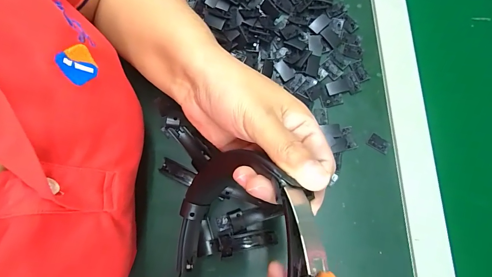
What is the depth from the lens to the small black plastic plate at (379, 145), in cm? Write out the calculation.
Edges: (368, 139), (387, 150)
True span across the view ≈ 2.5 cm
Span in pixels = √((387 - 368)² + (150 - 139)²) = 22 px
Focal length ≈ 300 px
Distance from the camera = focal length · true span / span in pixels = 300 · 2.5 / 22 = 34.1 cm
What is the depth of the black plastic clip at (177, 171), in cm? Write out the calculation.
Edges: (162, 164), (193, 180)
True span across the view ≈ 3.8 cm
Span in pixels = √((193 - 162)² + (180 - 164)²) = 35 px
Distance from the camera = focal length · true span / span in pixels = 300 · 3.8 / 35 = 32.6 cm
